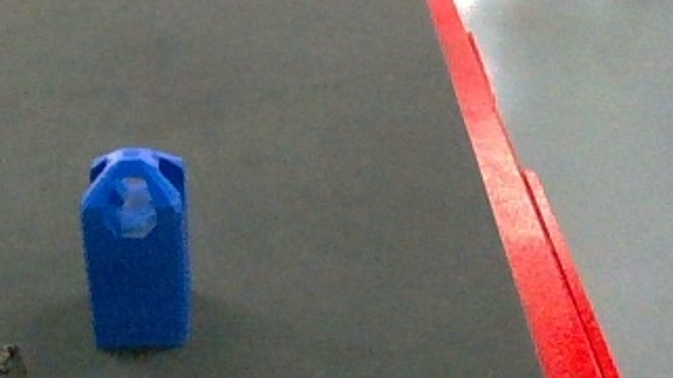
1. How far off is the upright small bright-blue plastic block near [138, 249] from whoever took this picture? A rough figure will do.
Maybe 37 centimeters.
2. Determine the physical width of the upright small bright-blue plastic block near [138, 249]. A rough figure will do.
About 5 centimeters, judging by the image.
